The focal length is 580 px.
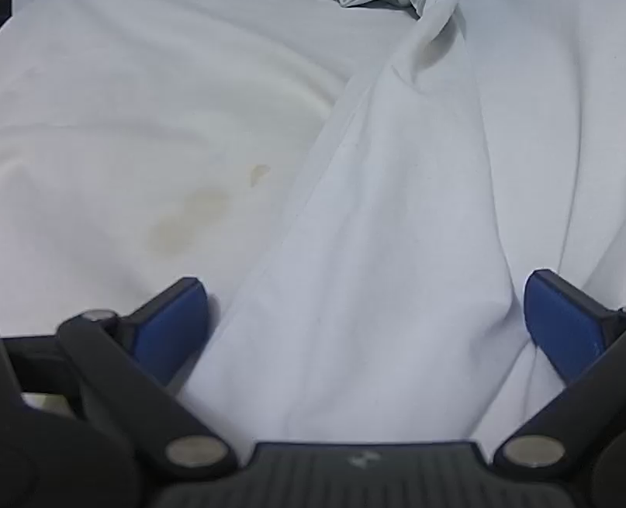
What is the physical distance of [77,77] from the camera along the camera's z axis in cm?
26.2

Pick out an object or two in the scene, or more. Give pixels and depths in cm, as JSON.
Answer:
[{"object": "yellowish stain", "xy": [195, 212], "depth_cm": 18.6}]

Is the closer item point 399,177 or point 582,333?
point 582,333

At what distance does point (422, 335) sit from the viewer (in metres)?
0.137

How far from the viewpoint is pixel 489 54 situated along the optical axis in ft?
0.724

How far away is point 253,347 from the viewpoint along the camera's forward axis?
5.58 inches

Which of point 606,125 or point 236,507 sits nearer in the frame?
point 236,507

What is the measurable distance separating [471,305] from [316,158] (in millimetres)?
78

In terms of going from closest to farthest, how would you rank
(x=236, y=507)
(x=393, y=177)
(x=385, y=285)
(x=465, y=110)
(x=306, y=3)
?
(x=236, y=507), (x=385, y=285), (x=393, y=177), (x=465, y=110), (x=306, y=3)

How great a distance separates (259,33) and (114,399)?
233 mm

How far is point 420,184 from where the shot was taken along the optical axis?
169 millimetres

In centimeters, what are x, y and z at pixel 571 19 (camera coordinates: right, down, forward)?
(10.7, -9.5, 20.7)

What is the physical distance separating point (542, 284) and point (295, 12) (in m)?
0.219

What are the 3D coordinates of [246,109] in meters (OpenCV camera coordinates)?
(-0.027, -0.057, 0.223)

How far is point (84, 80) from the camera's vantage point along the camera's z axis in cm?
26.0

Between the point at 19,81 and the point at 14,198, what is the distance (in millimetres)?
118

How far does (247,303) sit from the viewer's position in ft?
0.496

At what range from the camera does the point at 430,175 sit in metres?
0.171
